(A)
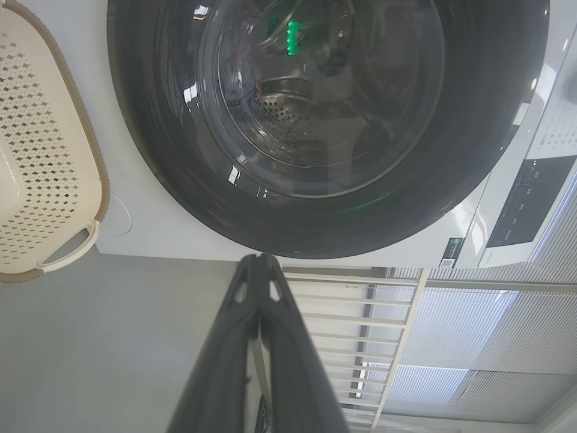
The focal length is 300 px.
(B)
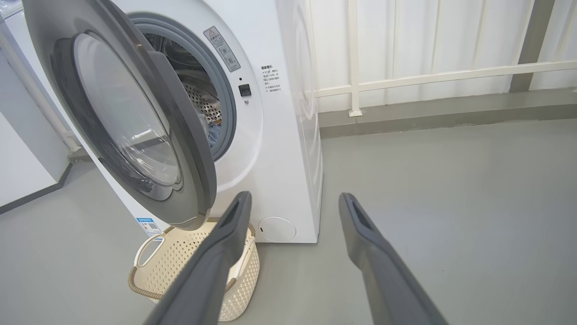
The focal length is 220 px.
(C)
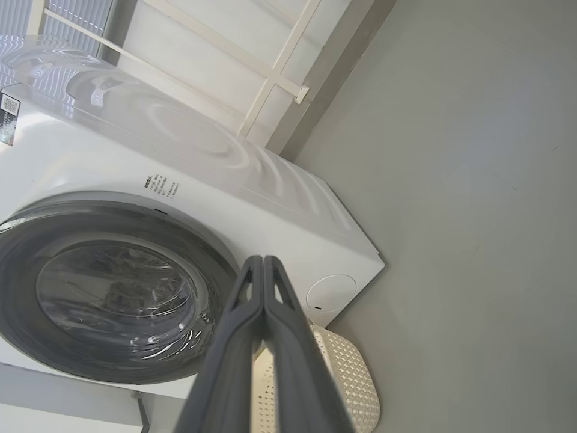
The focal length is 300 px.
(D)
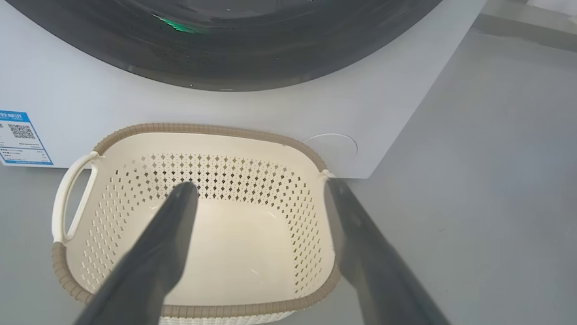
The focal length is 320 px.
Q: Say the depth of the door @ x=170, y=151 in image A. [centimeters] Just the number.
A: 38.0
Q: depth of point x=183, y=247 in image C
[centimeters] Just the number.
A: 42.1
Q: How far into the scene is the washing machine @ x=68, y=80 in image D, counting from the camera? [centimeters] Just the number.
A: 33.6
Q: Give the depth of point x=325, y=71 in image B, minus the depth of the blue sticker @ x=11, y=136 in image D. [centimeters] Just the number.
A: 72.8
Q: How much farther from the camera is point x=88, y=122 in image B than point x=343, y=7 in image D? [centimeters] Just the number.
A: 20.3
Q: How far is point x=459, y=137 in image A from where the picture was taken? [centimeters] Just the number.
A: 34.6
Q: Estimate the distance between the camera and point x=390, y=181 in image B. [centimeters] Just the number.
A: 80.5
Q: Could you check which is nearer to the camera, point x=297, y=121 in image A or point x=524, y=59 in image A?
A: point x=524, y=59 in image A
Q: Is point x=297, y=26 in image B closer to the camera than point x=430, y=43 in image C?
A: Yes.
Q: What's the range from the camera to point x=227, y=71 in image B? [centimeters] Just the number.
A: 41.7
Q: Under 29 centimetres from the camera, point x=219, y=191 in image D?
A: No.
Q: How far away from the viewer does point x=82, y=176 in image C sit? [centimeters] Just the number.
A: 36.9
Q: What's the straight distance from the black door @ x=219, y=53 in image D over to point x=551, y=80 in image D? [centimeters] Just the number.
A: 122.6
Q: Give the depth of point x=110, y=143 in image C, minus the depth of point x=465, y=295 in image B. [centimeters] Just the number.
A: -7.2
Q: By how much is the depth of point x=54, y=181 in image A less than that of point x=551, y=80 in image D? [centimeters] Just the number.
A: 64.3
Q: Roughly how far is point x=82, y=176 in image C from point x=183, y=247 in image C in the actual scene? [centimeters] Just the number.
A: 16.8
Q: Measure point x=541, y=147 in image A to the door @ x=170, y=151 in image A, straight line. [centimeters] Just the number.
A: 46.2
